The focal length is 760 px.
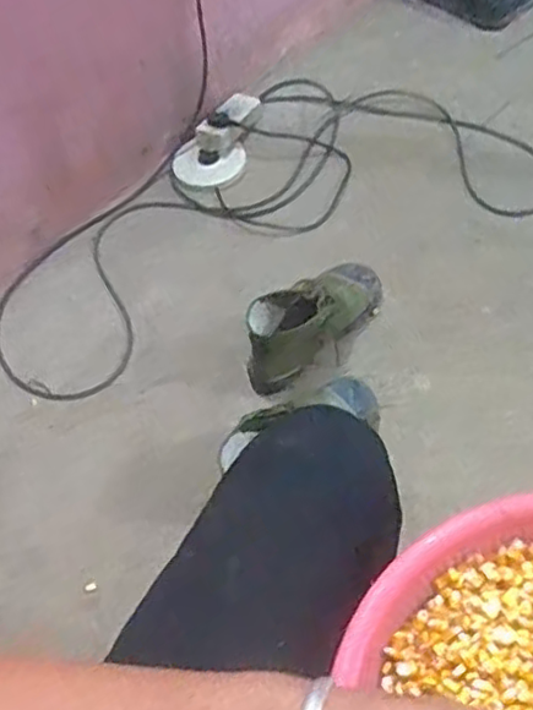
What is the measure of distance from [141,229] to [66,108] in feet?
0.69

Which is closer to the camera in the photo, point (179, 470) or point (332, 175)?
point (179, 470)

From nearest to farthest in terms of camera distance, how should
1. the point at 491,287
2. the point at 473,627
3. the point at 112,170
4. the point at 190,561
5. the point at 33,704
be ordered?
1. the point at 33,704
2. the point at 473,627
3. the point at 190,561
4. the point at 491,287
5. the point at 112,170

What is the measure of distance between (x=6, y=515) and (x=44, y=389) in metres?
0.19

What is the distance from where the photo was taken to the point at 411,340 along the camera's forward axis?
1072 millimetres

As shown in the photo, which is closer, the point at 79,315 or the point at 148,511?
the point at 148,511

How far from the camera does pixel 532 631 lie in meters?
0.43

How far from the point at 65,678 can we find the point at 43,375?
0.84 metres

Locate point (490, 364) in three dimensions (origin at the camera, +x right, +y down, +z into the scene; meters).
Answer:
(0.311, 0.013, 1.039)

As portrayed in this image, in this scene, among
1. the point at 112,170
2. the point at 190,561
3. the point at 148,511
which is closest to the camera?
the point at 190,561

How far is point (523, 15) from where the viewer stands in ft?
5.02

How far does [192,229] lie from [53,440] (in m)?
0.41

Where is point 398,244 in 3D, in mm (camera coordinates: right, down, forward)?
(205, -171, 1176)

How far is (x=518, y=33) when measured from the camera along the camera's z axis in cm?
150.2

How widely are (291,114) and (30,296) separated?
56.8 centimetres

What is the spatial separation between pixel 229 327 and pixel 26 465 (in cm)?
34.3

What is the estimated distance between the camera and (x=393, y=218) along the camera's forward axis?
1211 millimetres

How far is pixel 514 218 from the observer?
119.4cm

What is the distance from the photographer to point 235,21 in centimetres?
143.6

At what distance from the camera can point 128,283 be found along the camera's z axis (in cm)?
118.7

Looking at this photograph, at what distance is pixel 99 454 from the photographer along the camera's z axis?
1037mm

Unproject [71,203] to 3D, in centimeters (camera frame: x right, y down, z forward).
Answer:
(-31.3, -24.2, 125.9)

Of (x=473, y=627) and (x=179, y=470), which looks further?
(x=179, y=470)
